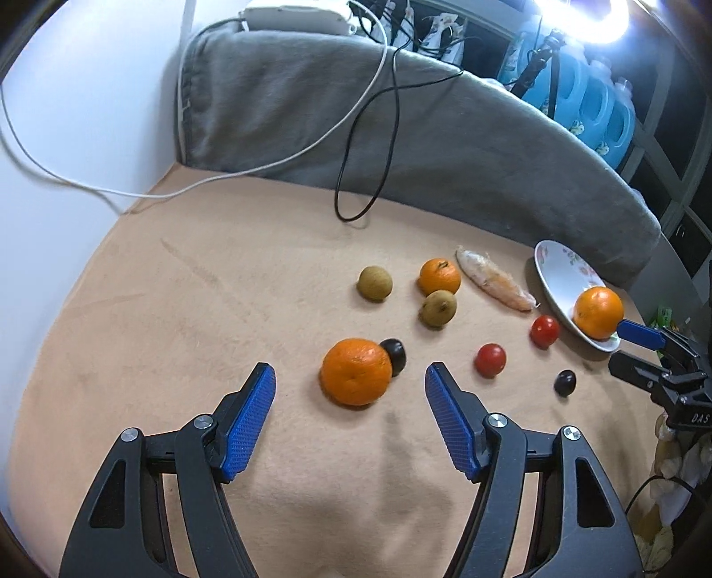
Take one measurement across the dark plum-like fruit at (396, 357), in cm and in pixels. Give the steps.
Physical size ~ 2.3 cm
Opposite edges: (388, 338), (402, 371)
Size in pixels = sqrt((402 - 388)**2 + (371 - 338)**2) = 36 px
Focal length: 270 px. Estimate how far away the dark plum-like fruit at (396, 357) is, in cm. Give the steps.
Distance = focal length * physical size / size in pixels = 270 * 2.3 / 36 = 17.2 cm
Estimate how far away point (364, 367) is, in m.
0.143
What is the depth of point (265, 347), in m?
0.168
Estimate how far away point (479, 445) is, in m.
0.066
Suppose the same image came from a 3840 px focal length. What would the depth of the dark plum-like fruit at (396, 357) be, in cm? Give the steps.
Distance = focal length * physical size / size in pixels = 3840 * 2.3 / 36 = 245.3 cm
